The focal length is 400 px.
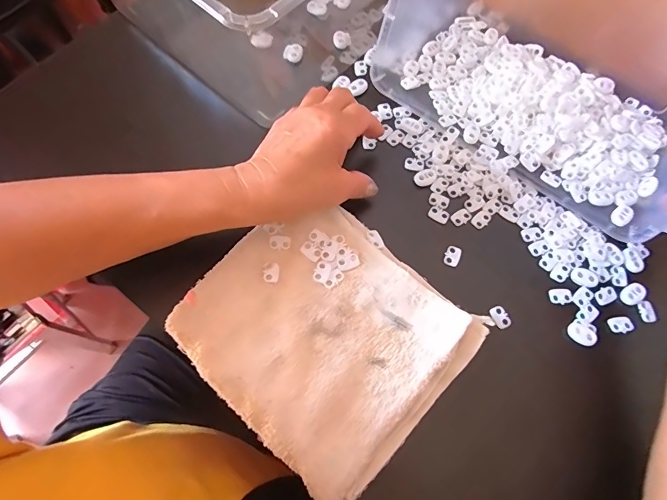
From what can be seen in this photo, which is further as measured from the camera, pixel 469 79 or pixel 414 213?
pixel 469 79

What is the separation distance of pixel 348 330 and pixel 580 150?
0.912 feet

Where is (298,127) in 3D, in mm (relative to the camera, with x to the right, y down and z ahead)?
(-26, -92, 302)

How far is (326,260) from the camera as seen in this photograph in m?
0.335

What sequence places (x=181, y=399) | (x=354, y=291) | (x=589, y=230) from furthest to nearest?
(x=181, y=399), (x=589, y=230), (x=354, y=291)

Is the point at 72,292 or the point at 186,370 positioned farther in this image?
the point at 72,292

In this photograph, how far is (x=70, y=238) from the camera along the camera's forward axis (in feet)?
0.838

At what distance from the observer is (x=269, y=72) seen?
0.653 m

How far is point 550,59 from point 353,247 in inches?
11.73

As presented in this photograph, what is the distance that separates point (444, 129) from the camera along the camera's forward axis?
39.4cm

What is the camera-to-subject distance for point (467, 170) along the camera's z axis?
38.4 centimetres

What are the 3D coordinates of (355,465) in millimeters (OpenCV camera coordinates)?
(15, 149, 279)

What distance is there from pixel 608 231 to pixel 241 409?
0.349 meters

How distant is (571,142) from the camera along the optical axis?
14.91 inches

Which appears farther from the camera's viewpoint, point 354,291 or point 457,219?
point 457,219

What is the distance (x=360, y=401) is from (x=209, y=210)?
174 millimetres

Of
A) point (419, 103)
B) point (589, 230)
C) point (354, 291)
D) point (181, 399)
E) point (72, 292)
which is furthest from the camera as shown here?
point (72, 292)

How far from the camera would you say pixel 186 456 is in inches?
12.31

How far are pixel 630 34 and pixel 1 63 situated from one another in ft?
2.231

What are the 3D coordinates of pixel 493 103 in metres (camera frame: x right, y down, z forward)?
(0.156, -0.143, 0.392)

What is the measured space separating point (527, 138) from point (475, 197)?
0.246 ft

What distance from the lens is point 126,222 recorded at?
0.862 feet

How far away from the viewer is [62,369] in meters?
0.987
